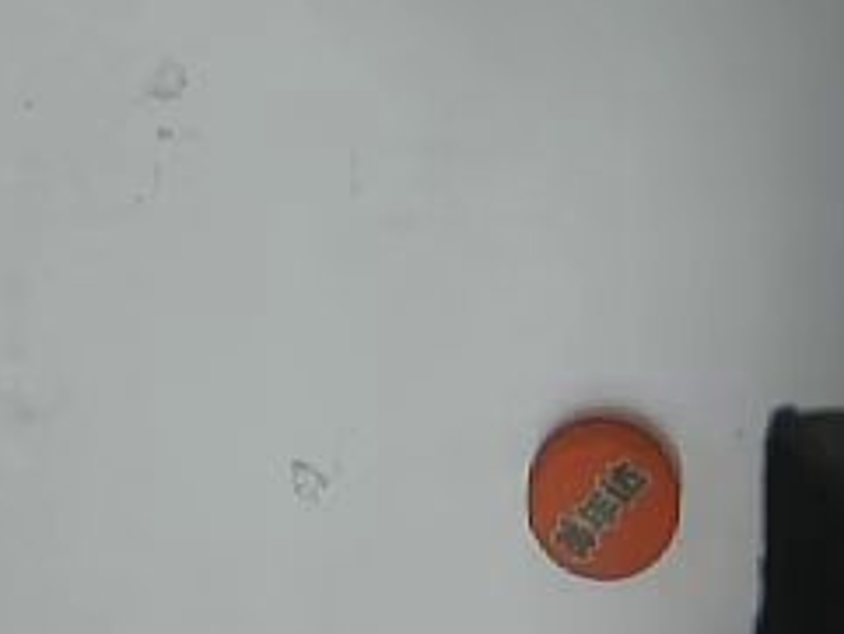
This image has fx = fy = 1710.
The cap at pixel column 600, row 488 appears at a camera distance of 33.0 cm.
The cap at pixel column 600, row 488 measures 3.0 cm across.
